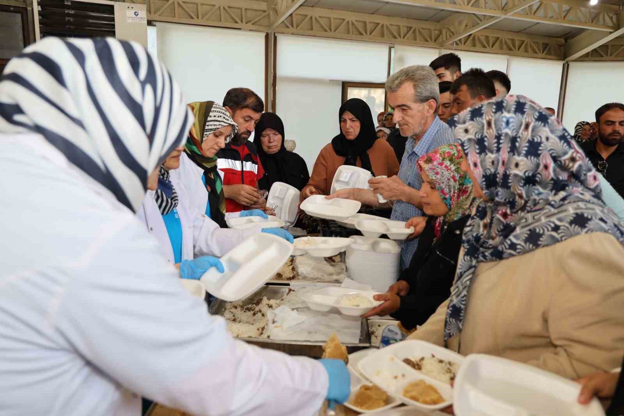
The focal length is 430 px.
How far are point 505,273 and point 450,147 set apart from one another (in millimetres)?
759

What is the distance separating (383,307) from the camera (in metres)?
1.49

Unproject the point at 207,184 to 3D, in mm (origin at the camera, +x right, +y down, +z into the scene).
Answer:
(-552, -124, 2268)

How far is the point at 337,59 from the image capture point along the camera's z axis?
24.7 feet

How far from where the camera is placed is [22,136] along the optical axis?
55 cm

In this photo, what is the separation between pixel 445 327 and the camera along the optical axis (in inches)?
45.2

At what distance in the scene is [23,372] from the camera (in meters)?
0.56

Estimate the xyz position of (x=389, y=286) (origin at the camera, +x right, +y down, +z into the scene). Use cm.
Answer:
(35, 35, 193)

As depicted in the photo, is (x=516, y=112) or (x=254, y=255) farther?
(x=254, y=255)

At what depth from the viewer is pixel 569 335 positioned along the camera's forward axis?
0.85 m

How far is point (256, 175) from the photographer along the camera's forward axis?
10.2 ft

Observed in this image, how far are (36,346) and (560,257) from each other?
94 cm

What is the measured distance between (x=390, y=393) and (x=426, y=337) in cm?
35

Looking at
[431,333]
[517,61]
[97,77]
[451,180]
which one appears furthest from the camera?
[517,61]

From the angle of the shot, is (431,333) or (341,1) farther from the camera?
(341,1)

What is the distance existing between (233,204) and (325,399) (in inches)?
80.7

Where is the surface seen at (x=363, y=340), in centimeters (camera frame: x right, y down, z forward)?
(17, 43, 140)

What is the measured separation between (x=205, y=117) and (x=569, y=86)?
9.36m

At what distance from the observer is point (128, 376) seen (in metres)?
0.56

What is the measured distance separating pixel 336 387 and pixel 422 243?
1.06 meters

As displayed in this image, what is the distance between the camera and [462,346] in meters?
1.12

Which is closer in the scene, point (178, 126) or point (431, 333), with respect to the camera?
point (178, 126)

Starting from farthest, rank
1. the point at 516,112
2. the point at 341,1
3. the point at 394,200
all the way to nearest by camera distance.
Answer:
1. the point at 341,1
2. the point at 394,200
3. the point at 516,112
